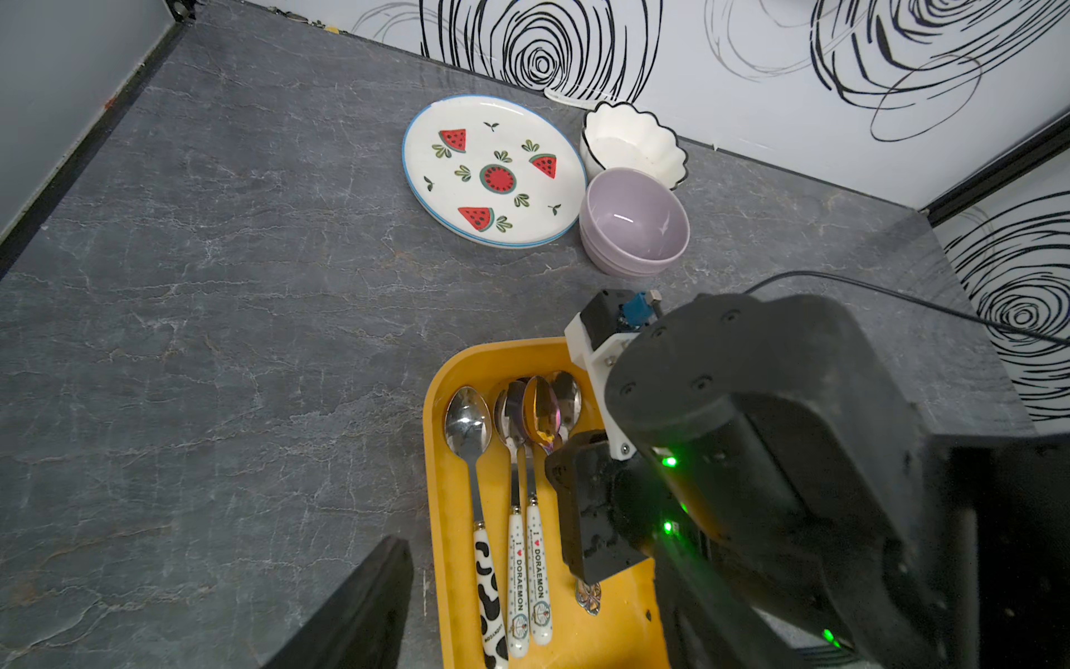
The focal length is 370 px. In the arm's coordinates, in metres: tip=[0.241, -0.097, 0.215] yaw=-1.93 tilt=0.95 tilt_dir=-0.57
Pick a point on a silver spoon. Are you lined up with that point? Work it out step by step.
Silver spoon: at (466, 414)
Where the gripper would land if lowered vertically: (454, 541)
Gap right in the picture ≈ 0.001 m
Gap up in the picture ≈ 0.084 m
Picture right, in the arm's axes = (cos(yaw), sin(yaw)) = (cos(-1.93), sin(-1.93)) = (-0.352, -0.936)
Picture up, in the arm's axes = (-sin(yaw), cos(yaw)) = (0.936, -0.352)
Move = gap right × picture right + gap up × picture up = 0.001 × (-0.352, -0.936) + 0.084 × (0.936, -0.352) = (0.078, -0.031) m
Goal = tip + move = (0.241, -0.097) + (0.078, -0.031) = (0.319, -0.128) m
Distance to move = √(0.078² + (-0.031)²) = 0.084 m
Lined up (within 0.02 m)? 0.084 ≥ 0.02, so no
